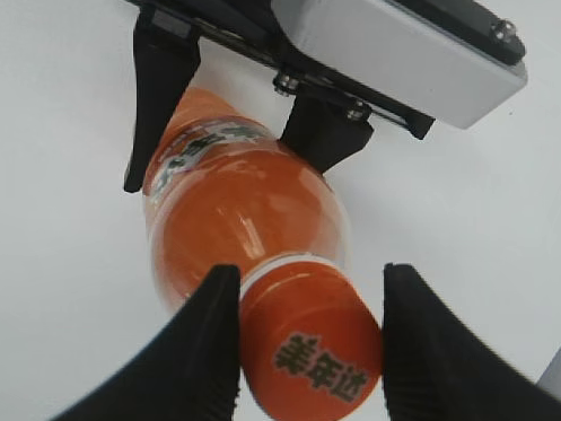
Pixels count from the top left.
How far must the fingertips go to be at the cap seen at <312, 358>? Approx. 1.8 cm.
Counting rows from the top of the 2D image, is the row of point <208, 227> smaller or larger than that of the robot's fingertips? Smaller.
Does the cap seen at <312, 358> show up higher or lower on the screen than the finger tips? Lower.
